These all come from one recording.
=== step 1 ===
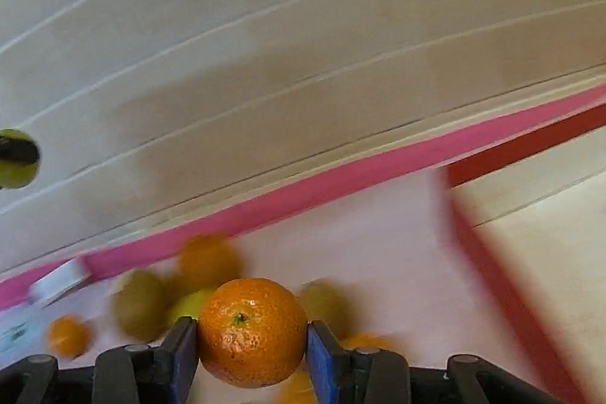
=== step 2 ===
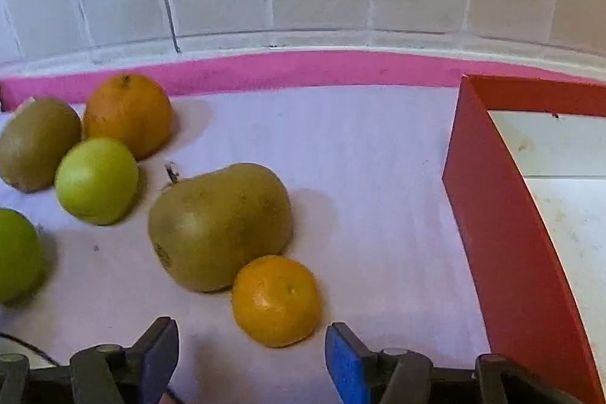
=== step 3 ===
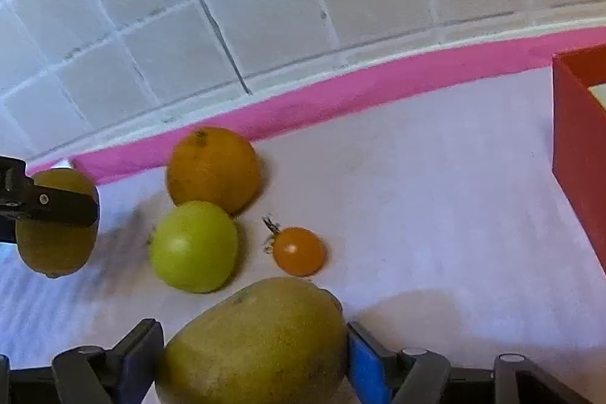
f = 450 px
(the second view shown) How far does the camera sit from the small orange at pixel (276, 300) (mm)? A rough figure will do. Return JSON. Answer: {"value_mm": 175}
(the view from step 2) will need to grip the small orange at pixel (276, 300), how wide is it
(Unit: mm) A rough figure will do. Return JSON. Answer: {"value_mm": 36}
